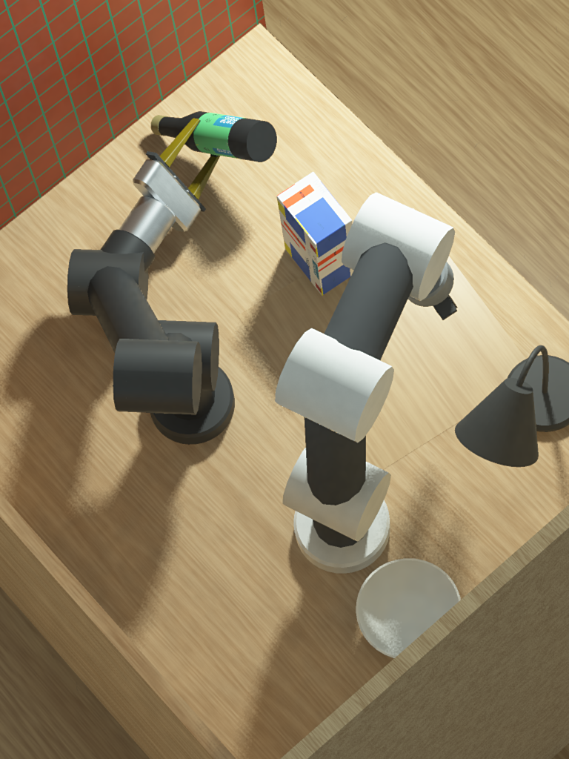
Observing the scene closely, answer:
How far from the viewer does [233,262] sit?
137.21 inches

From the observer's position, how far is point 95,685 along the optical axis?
12.301 ft

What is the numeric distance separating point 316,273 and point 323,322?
82 mm

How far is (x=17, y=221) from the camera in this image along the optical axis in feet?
11.600

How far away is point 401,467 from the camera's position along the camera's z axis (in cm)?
334.6

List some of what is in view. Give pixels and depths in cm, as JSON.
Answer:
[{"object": "box", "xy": [315, 232], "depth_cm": 329.8}, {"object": "bowl", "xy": [403, 602], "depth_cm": 326.7}]

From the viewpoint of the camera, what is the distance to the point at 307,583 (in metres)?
3.291

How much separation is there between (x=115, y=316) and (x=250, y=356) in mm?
306

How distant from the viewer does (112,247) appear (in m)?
3.369

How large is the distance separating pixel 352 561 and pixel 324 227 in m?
0.469

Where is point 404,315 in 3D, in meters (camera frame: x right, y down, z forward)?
(0.176, -0.094, 3.433)

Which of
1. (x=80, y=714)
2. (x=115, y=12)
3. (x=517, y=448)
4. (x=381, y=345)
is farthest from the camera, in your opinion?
(x=80, y=714)

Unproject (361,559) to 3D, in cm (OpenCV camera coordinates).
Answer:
(10.8, 25.1, 326.2)

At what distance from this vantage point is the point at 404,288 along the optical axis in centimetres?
294.8

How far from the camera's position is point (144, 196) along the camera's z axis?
3.407 m

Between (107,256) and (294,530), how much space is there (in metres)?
0.475

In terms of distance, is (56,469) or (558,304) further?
(558,304)

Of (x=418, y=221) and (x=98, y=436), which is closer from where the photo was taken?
(x=418, y=221)
